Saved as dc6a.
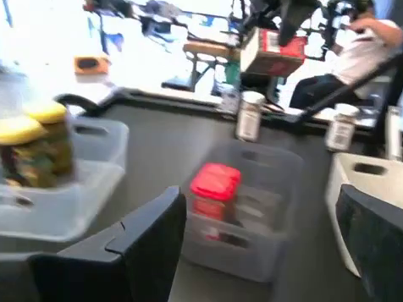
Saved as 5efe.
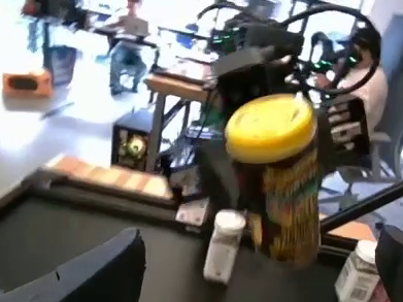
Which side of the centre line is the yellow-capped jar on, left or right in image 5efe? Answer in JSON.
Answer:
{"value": "right"}
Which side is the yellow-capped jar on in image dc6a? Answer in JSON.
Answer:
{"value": "left"}
